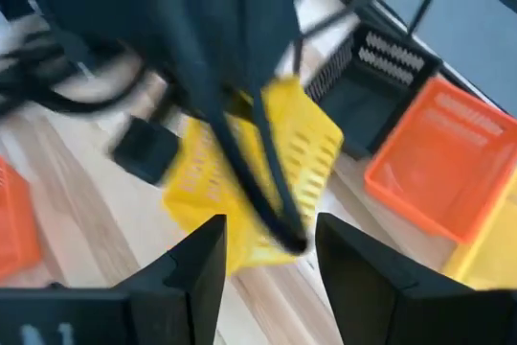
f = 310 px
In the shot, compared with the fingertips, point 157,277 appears lower.
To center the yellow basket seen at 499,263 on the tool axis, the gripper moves 0.27 m to the right and 0.16 m down.
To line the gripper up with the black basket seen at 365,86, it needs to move 0.15 m to the right.
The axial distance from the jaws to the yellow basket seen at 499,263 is 0.19 m.
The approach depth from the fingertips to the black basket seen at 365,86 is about 0.34 m.
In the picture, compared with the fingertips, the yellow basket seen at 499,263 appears lower.
